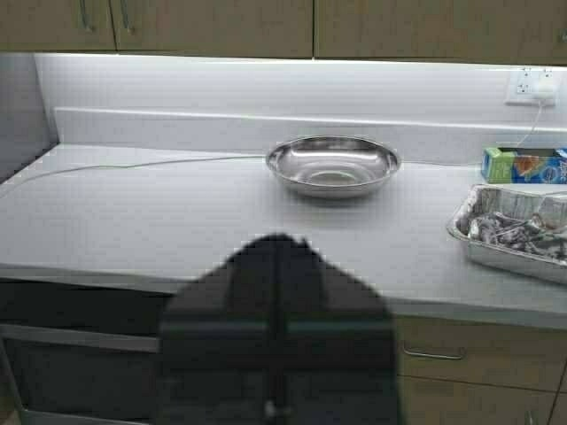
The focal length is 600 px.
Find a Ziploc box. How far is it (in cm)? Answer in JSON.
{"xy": [505, 164], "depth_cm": 120.9}
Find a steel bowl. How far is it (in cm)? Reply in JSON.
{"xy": [335, 167], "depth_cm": 126.3}
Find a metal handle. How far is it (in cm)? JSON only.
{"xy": [408, 351], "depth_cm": 93.5}
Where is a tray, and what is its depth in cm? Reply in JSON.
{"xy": [518, 205], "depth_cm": 106.5}
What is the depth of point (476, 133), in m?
1.265
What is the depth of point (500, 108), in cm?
124.2
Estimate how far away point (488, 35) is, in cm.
90.5
